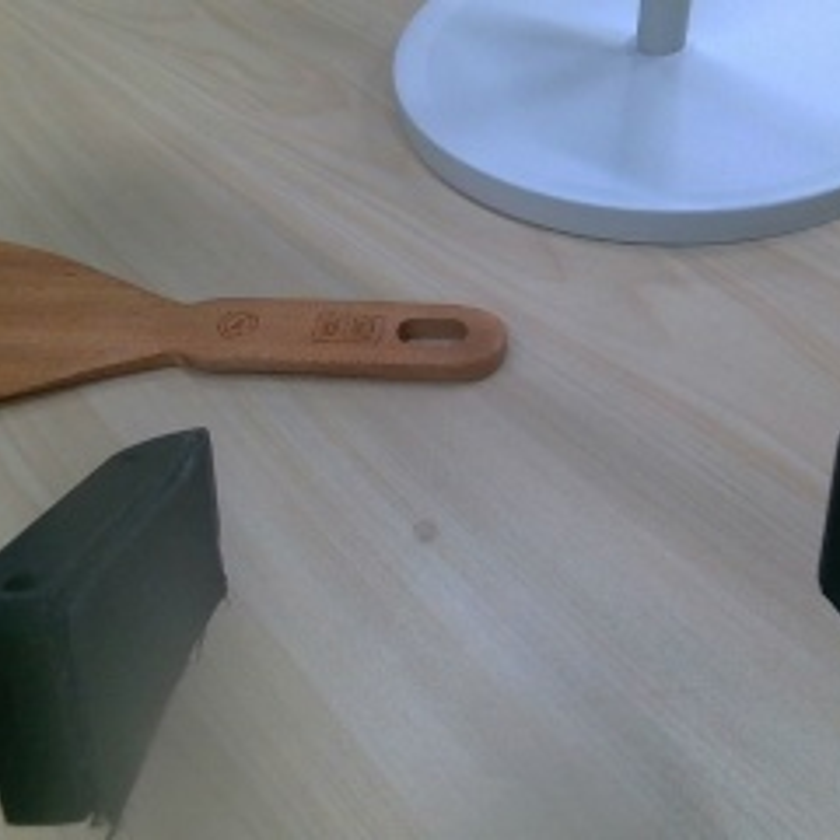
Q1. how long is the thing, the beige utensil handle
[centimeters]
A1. Roughly 9.4 cm

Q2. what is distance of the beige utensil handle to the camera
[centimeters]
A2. Roughly 21.4 cm

